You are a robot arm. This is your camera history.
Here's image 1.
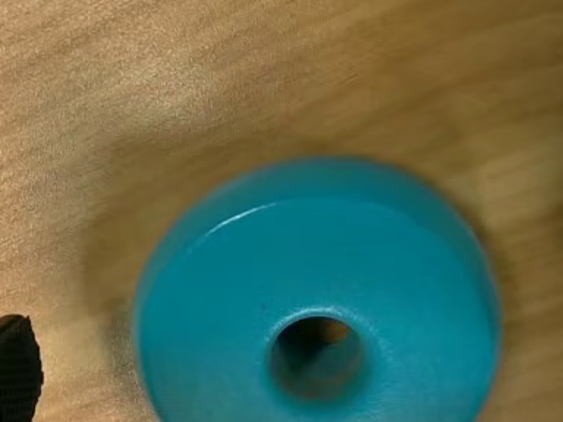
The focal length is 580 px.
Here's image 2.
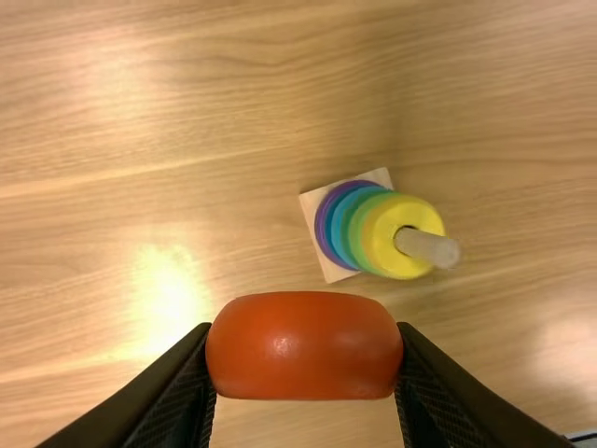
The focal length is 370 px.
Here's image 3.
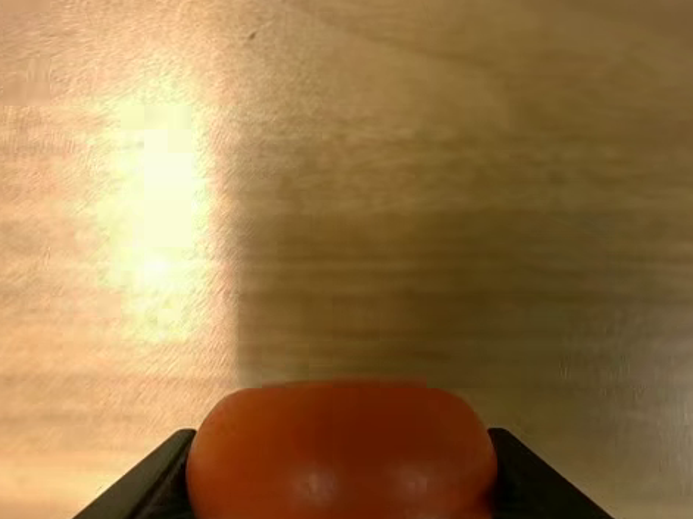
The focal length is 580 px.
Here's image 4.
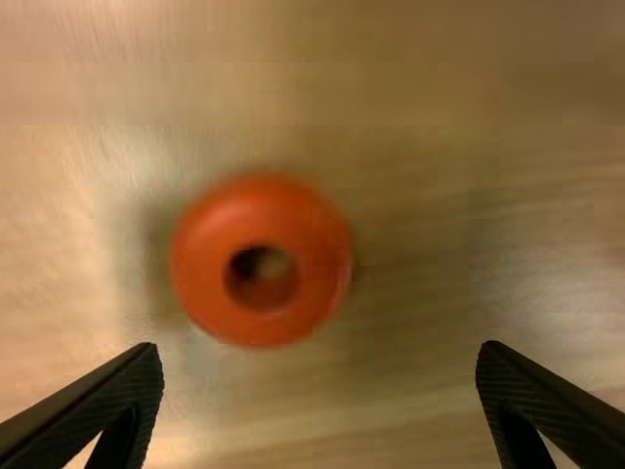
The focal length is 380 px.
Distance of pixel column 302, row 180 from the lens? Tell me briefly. Depth: 10.1 centimetres.
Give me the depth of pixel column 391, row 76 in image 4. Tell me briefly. Approximately 9.6 centimetres.
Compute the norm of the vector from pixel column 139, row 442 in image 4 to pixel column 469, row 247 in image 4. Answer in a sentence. I'd say 9.6 centimetres.
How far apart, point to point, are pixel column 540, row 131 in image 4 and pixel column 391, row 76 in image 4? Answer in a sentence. I'd say 4.6 centimetres.
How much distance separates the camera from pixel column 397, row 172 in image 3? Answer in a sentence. Pixel column 397, row 172 in image 3 sits about 9.7 centimetres away.
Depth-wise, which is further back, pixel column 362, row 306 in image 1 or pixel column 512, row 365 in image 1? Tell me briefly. Farther: pixel column 512, row 365 in image 1
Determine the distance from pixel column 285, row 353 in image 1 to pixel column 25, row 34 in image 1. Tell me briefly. Close to 7.1 centimetres.
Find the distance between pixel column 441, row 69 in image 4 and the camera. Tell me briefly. 9.7 centimetres.
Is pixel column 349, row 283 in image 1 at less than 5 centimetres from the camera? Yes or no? no
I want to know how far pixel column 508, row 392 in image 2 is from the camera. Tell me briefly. 37.4 centimetres, roughly.
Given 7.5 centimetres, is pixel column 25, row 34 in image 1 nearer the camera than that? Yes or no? no
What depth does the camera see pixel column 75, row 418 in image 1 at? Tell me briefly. 12.4 centimetres.
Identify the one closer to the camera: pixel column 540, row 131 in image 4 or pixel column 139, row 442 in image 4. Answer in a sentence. Pixel column 139, row 442 in image 4 is nearer.
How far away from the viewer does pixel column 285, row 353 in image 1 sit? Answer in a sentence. It's 10.2 centimetres away.
